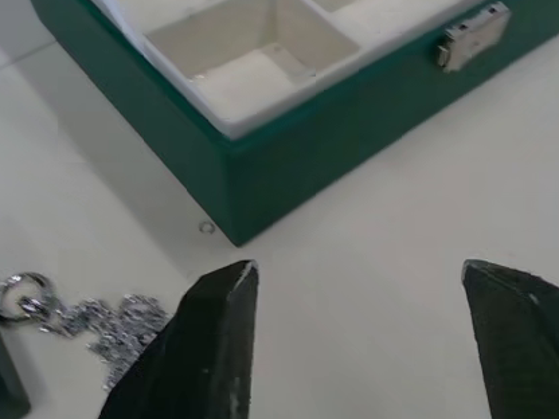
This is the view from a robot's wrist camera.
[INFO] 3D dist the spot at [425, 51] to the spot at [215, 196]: 9.1 cm.
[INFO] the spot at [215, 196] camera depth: 18.2 cm.
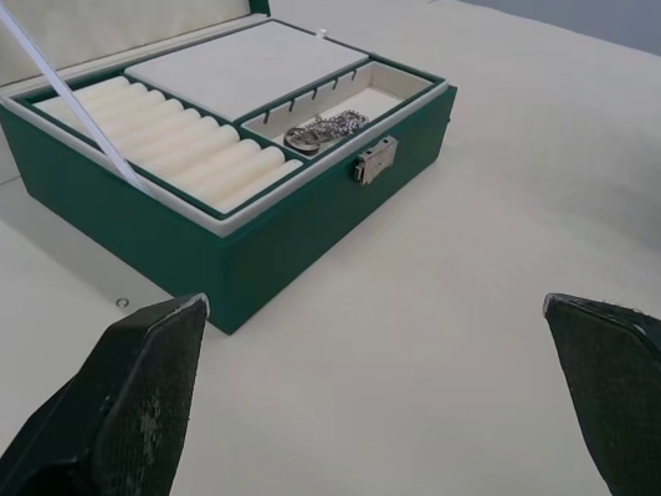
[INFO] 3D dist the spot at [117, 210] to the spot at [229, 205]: 5.8 cm.
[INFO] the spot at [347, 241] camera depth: 28.3 cm.
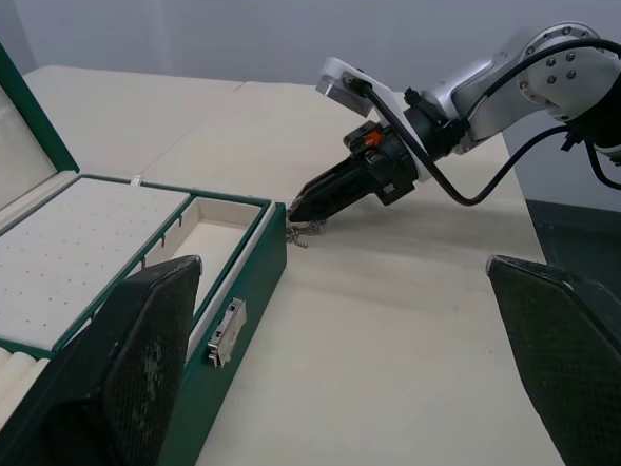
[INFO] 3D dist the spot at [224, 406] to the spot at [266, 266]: 8.3 cm.
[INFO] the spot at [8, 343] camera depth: 18.2 cm.
